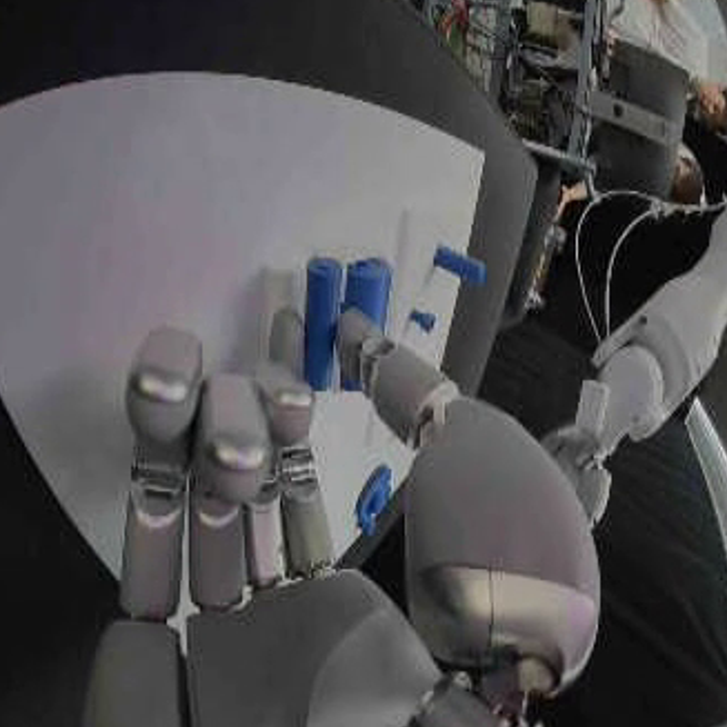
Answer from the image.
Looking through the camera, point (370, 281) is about 14.9 centimeters away.
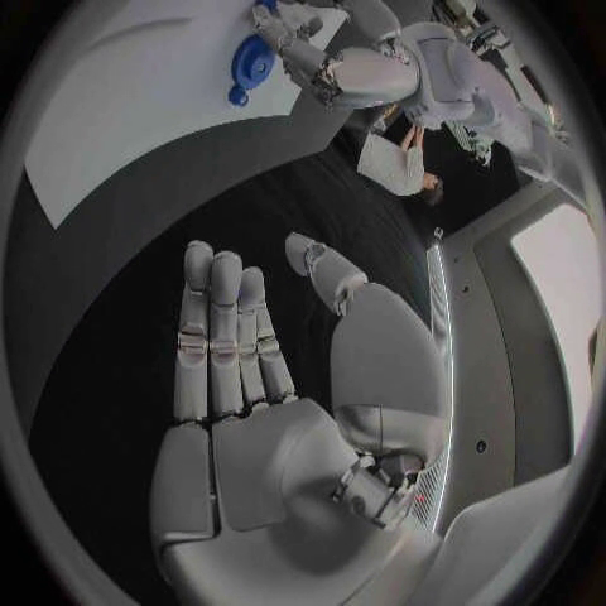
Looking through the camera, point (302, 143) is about 45.5 centimeters away.
